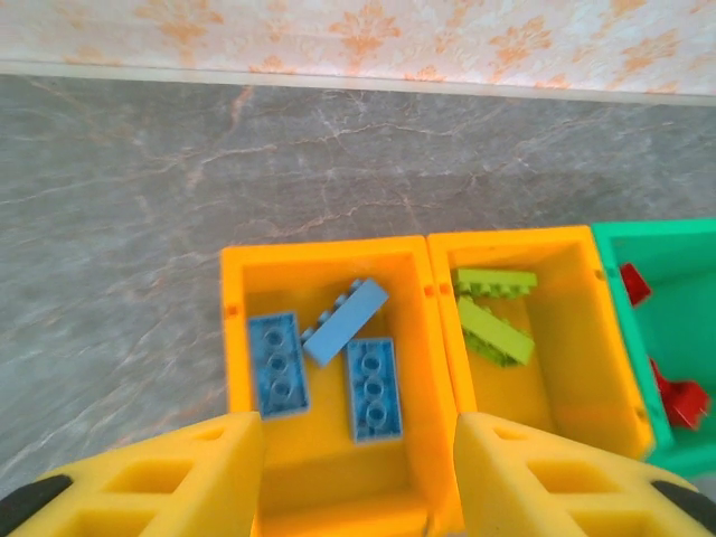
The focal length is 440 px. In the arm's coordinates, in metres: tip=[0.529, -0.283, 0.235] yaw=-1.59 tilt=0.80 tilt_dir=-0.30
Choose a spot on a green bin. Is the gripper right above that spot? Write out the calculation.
Green bin: pixel (671, 235)
Where the gripper would land: (278, 418)
Error right in the picture: about 0.269 m
Error up in the picture: about 0.120 m
Picture right, in the arm's axes = (cos(yaw), sin(yaw)) = (cos(-1.59), sin(-1.59)) = (-0.019, -1.000)
Picture up, in the arm's axes = (-sin(yaw), cos(yaw)) = (1.000, -0.019)
Move = error right * picture right + error up * picture up = 0.269 * (-0.019, -1.000) + 0.120 * (1.000, -0.019) = (0.115, -0.271) m
Target = tip + move = (0.529, -0.283) + (0.115, -0.271) = (0.644, -0.554) m
Length of the move = sqrt(0.115^2 + (-0.271)^2) = 0.294 m
Lined up (within 0.02 m)? 0.294 >= 0.02, so no
